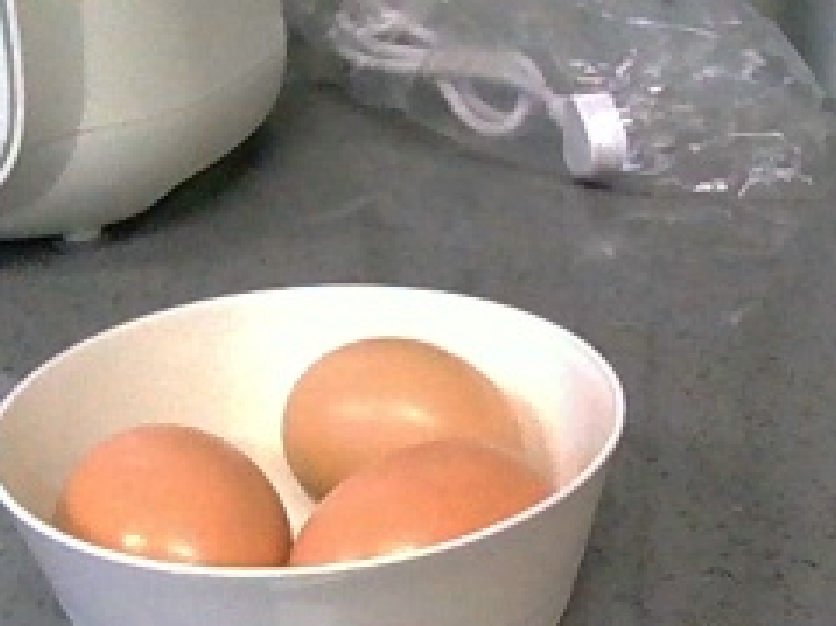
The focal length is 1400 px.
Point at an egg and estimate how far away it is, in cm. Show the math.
Location: (162, 491)
Edge pixels: (67, 481), (282, 505)
Apparent size = √((282 − 67)² + (505 − 481)²) = 216 px
True size ≈ 3.9 cm
Distance from the camera = focal length × true size ÷ apparent size = 1400 × 3.9 ÷ 216 = 25.3 cm
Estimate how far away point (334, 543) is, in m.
0.238
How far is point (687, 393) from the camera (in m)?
0.381
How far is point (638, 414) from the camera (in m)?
0.370
